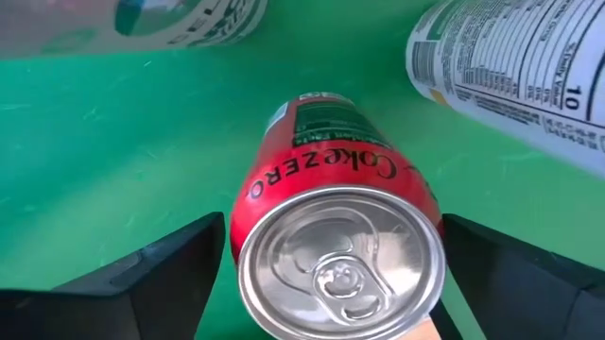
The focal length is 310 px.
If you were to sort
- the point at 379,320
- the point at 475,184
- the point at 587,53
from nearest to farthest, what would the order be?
the point at 587,53 → the point at 379,320 → the point at 475,184

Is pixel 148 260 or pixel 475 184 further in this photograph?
pixel 475 184

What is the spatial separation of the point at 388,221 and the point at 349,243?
0.012 metres

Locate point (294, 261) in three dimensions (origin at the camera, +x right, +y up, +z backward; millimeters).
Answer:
(-3, -24, -84)

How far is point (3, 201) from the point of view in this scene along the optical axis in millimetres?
205

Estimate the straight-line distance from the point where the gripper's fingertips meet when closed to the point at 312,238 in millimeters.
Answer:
28

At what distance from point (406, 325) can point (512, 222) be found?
0.555 feet

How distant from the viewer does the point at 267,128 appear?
170mm

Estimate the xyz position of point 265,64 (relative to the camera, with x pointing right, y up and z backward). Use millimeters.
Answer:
(-23, 61, -173)

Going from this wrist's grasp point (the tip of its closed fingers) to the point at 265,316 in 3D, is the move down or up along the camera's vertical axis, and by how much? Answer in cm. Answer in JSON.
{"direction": "down", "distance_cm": 2.1}

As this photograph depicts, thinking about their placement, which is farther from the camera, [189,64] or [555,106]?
[189,64]

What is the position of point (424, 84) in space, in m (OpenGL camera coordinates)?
(0.061, 0.045, -0.154)

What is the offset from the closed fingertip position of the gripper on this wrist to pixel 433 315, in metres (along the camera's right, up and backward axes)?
(0.070, -0.071, -0.081)

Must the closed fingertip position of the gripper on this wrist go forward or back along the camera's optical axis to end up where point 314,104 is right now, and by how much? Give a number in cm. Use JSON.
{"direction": "forward", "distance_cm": 3.5}

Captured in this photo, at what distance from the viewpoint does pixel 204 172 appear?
19.8 cm

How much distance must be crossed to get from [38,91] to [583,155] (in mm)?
250

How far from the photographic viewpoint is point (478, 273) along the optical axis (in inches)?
3.40

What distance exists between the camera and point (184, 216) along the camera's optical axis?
8.27 inches

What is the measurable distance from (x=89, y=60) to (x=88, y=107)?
0.089 feet

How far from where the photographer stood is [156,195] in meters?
0.204

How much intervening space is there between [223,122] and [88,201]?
11.2cm

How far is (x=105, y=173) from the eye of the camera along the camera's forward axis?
198mm

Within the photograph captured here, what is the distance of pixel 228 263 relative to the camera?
0.224m

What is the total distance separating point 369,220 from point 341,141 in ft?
0.082

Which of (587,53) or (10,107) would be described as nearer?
(587,53)

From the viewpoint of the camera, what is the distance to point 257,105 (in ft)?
0.595

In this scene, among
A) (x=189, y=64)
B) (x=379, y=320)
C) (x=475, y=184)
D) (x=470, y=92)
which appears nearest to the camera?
(x=379, y=320)
